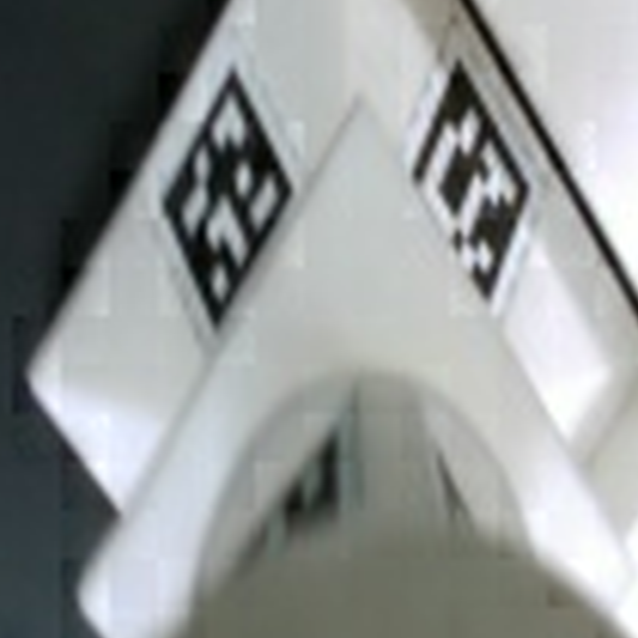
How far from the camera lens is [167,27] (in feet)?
0.604

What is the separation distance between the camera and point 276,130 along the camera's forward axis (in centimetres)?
16.8

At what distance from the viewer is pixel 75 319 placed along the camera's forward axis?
0.183 m

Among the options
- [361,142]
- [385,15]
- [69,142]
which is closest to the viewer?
[361,142]

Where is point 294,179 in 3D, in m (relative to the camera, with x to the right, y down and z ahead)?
(-0.004, -0.014, 0.165)

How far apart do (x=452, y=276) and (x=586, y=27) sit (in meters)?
0.045

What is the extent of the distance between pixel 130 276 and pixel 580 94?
0.083 meters

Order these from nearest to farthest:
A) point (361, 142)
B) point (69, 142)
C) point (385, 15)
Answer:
point (361, 142) → point (385, 15) → point (69, 142)

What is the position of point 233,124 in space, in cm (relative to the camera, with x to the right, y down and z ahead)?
(-1.5, -2.0, 17.2)

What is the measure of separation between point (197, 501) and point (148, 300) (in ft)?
0.165

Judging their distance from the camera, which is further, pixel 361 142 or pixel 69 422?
pixel 69 422

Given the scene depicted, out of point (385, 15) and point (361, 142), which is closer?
point (361, 142)

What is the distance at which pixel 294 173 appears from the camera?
0.542 ft

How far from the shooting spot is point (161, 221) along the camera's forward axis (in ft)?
0.583

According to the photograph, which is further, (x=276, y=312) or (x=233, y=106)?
(x=233, y=106)

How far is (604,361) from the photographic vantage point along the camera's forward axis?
7.14 inches

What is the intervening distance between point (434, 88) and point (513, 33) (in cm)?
1.9

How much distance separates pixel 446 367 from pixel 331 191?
21mm

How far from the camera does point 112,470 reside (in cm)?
18.3

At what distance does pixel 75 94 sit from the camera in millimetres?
186

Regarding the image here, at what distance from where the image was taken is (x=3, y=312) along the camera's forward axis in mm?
193

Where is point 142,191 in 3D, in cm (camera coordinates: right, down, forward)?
(-3.3, -1.3, 18.0)

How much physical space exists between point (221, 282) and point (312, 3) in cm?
3.2
